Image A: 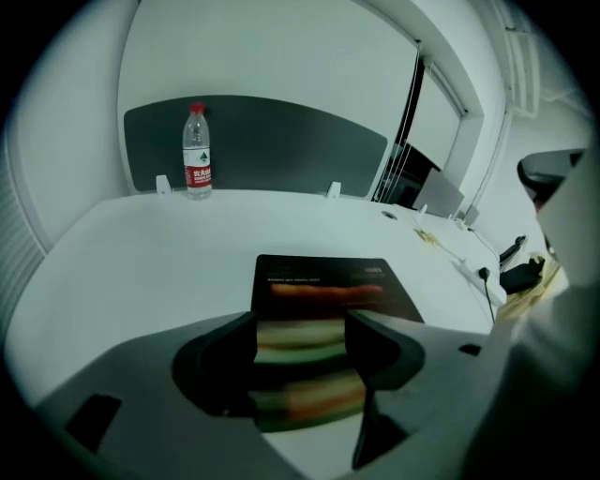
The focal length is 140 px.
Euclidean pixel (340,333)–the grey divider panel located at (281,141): 424 mm
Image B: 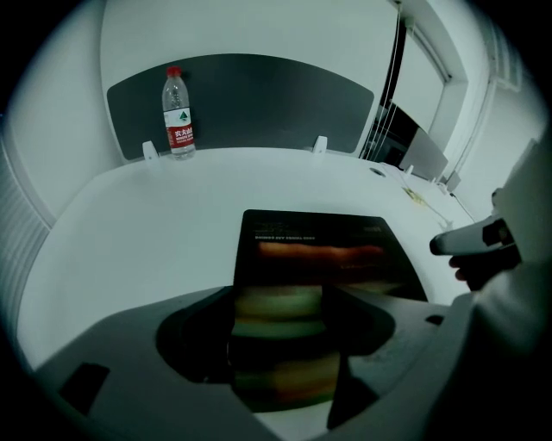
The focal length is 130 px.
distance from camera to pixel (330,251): 142 mm
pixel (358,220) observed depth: 184 mm
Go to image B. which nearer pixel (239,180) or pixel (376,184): pixel (239,180)
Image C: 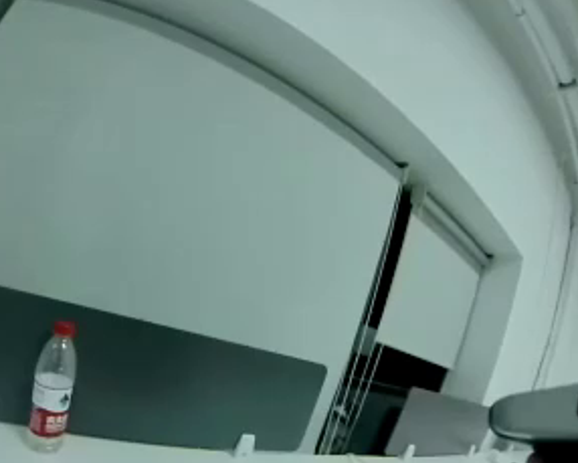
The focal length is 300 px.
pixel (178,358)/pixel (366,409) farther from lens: pixel (366,409)
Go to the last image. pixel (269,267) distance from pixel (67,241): 501 mm
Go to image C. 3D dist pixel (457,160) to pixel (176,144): 939 mm
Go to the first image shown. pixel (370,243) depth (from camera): 300 mm
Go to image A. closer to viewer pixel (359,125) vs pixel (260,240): pixel (260,240)
